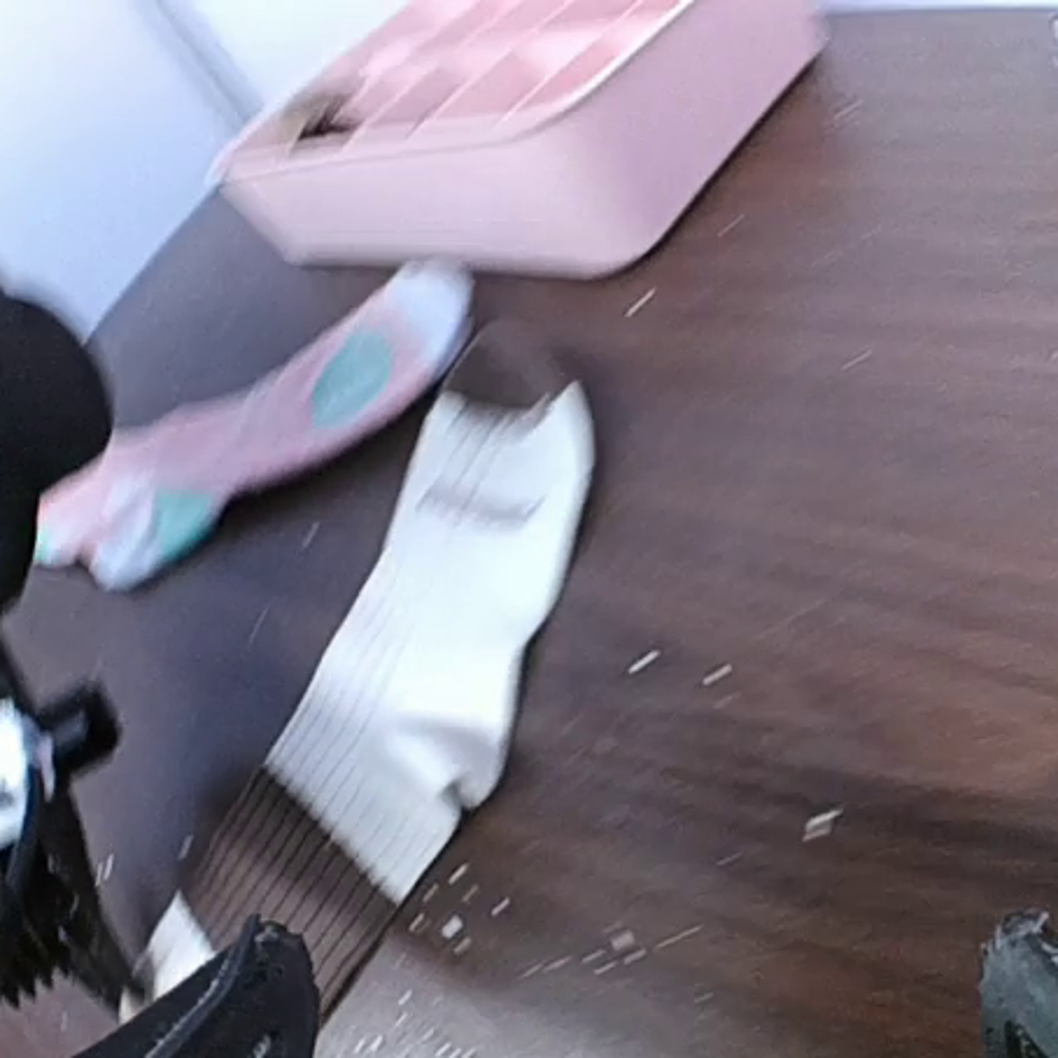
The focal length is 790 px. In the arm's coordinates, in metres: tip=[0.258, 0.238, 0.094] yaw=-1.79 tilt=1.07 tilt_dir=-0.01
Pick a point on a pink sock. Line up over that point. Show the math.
Pink sock: pixel (145, 502)
Going straight down, the gripper lands at: (779, 999)
Offset right in the image: about -0.283 m
Offset up in the image: about 0.211 m
Image right, in the arm's axes = (cos(yaw), sin(yaw)) = (cos(-1.79), sin(-1.79)) = (-0.217, -0.976)
Image up, in the arm's axes = (-sin(yaw), cos(yaw)) = (0.976, -0.217)
Move = offset right * image right + offset up * image up = -0.283 * (-0.217, -0.976) + 0.211 * (0.976, -0.217) = (0.267, 0.230) m
New position = tip + move = (0.258, 0.238) + (0.267, 0.230) = (0.525, 0.468) m
Length of the move = sqrt(0.267^2 + 0.230^2) = 0.352 m
Lined up to begin with (within 0.02 m)? 0.352 >= 0.02, so no
